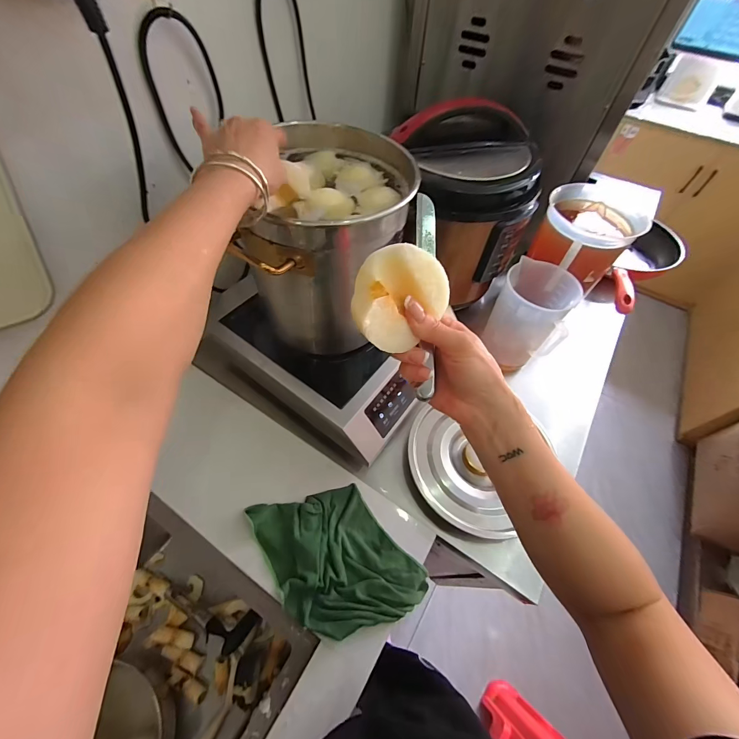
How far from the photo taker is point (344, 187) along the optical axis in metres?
0.468

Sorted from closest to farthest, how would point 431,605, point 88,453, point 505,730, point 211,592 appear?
point 88,453, point 211,592, point 505,730, point 431,605

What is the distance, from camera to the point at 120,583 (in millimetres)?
143

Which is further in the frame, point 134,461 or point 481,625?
point 481,625

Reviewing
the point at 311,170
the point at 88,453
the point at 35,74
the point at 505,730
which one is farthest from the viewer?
the point at 505,730

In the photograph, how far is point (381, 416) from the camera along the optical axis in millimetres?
562

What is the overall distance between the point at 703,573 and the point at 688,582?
6.1 centimetres

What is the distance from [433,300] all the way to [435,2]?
850mm

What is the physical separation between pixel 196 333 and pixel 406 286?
0.526 feet

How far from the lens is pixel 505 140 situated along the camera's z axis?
640mm

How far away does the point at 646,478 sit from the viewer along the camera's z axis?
1.260m

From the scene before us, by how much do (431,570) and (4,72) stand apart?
95.7 cm

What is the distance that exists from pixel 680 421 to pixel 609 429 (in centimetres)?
46.0

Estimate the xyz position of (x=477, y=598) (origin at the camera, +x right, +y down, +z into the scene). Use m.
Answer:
(0.377, 0.803, 1.138)

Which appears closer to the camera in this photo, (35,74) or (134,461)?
(134,461)

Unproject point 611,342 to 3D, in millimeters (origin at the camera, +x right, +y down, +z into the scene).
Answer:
(597, -68, 802)

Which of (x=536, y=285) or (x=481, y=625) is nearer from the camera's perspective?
(x=536, y=285)

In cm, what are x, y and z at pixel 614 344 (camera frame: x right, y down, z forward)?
(59.9, -6.2, 79.5)

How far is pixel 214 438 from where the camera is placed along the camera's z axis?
580 millimetres

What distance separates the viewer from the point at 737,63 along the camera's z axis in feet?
4.270

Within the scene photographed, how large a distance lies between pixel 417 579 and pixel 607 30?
983mm

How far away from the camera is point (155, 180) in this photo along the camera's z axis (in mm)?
482

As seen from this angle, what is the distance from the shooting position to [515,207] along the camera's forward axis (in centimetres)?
61.4
